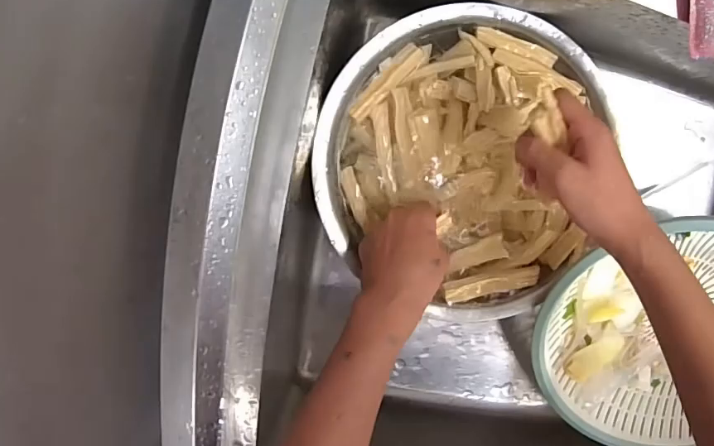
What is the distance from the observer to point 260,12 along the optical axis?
11.64 inches

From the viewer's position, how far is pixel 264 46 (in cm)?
30.1

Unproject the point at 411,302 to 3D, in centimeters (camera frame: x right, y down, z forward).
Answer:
(3.9, 5.7, 36.2)

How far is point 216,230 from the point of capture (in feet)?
1.044

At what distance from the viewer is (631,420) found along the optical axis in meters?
0.480

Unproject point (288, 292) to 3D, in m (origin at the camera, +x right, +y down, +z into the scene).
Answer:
(-0.070, 0.070, 0.510)

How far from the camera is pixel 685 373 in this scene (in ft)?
0.822

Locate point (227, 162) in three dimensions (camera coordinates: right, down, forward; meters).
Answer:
(-0.082, -0.037, 0.310)

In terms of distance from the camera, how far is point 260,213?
1.058 ft

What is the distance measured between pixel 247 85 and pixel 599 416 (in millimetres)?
479

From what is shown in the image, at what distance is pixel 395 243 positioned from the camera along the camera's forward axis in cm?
38.7

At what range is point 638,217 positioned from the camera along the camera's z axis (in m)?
0.283

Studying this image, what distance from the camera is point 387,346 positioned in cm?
33.8
